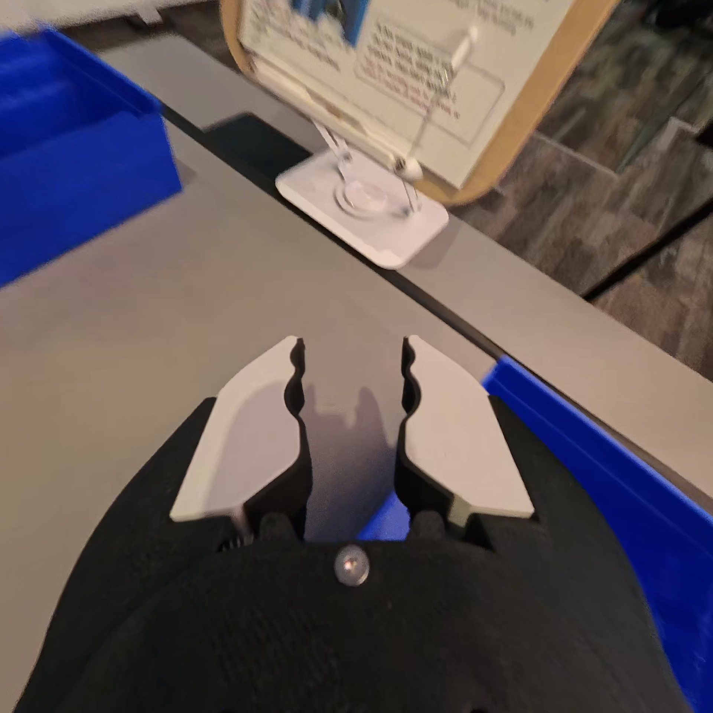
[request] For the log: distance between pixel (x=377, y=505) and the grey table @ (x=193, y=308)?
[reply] 0.285 metres
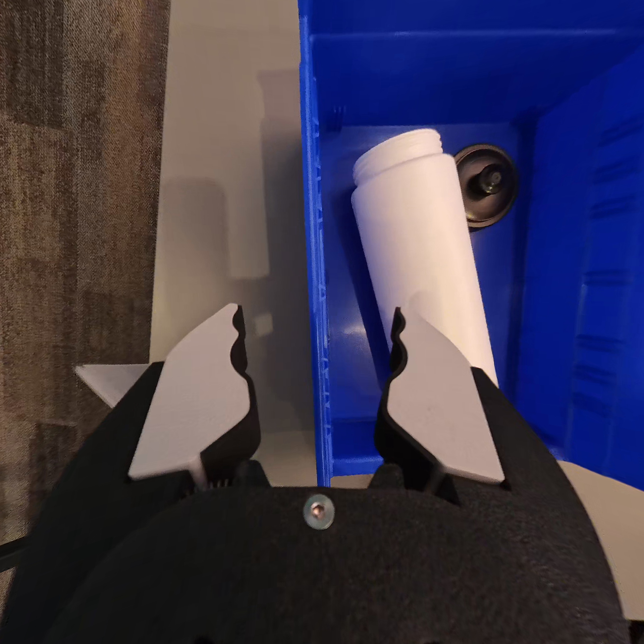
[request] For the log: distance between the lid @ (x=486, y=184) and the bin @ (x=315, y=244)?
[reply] 0.159 metres
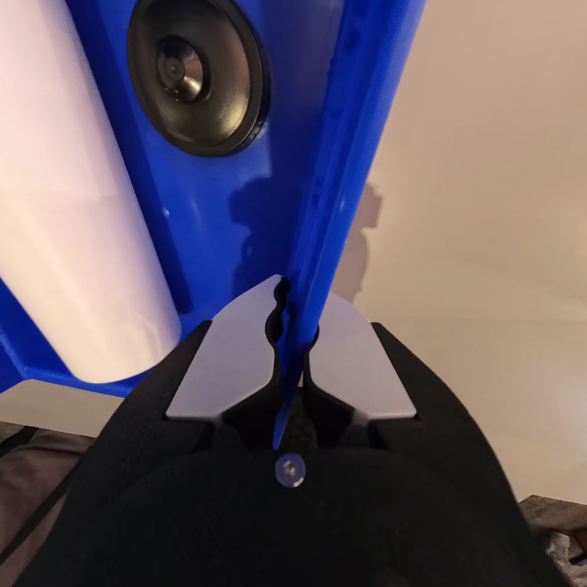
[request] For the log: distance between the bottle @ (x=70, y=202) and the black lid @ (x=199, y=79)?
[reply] 0.084 metres
